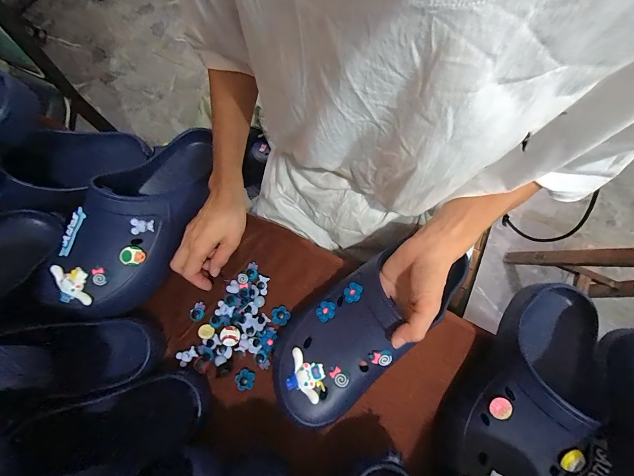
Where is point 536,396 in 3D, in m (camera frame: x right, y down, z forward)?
(0.231, 0.167, 0.321)

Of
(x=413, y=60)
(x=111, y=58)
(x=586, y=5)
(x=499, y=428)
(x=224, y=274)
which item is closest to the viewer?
(x=586, y=5)

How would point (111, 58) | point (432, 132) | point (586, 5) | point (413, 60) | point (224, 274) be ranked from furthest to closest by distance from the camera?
point (111, 58) > point (224, 274) > point (432, 132) > point (413, 60) > point (586, 5)

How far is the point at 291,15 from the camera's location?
8.67 inches

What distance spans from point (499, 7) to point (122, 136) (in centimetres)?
47.8

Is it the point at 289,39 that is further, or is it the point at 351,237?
the point at 351,237

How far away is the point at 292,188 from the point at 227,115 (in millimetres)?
178

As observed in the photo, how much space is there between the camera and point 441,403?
1.289 feet

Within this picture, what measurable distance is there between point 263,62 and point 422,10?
0.170 meters

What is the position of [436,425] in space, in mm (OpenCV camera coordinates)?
(149, 233, 381)

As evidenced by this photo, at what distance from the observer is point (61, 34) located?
1.339 m

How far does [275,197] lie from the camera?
54.6 centimetres

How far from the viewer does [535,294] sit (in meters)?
0.388

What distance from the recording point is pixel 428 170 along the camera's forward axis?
0.268 m

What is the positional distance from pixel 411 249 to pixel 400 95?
0.553 ft

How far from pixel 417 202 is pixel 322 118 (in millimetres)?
129

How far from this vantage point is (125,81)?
1320 mm

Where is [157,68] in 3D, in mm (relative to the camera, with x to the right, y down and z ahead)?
(-682, -723, 1307)

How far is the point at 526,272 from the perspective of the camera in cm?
110.8

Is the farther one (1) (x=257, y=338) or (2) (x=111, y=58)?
(2) (x=111, y=58)

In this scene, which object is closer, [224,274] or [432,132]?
[432,132]

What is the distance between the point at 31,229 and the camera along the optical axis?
1.426ft

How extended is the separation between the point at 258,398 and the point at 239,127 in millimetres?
355
